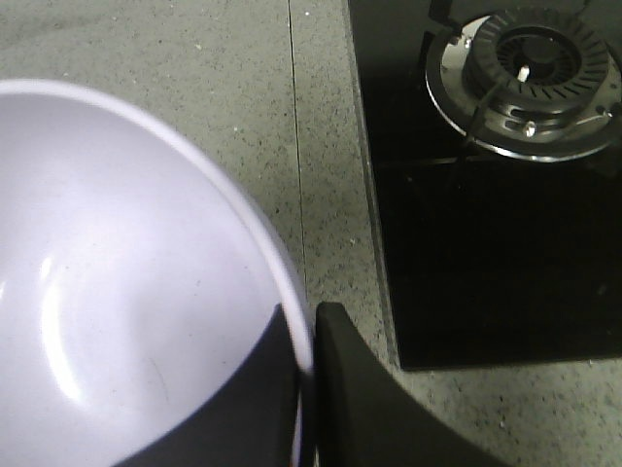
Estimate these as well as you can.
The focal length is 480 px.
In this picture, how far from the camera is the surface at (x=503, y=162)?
39.0 centimeters
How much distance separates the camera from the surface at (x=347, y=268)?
35.9 centimeters
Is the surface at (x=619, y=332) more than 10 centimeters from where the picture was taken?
yes
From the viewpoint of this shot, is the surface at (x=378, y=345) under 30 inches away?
yes
